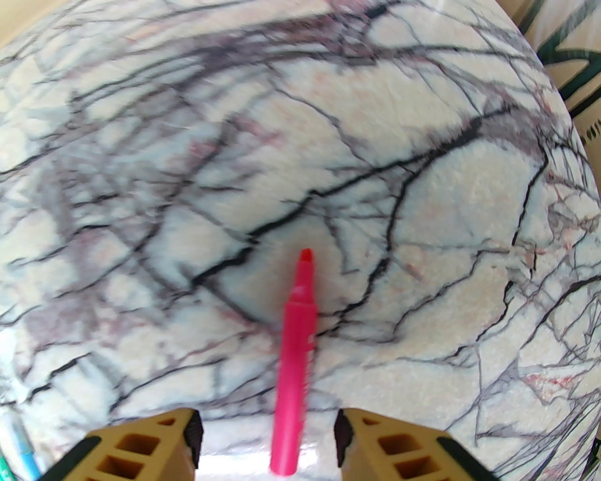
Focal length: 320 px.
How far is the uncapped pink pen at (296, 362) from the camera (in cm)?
15.0
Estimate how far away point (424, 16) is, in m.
0.176
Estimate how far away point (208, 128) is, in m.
0.170
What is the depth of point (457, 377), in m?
0.140
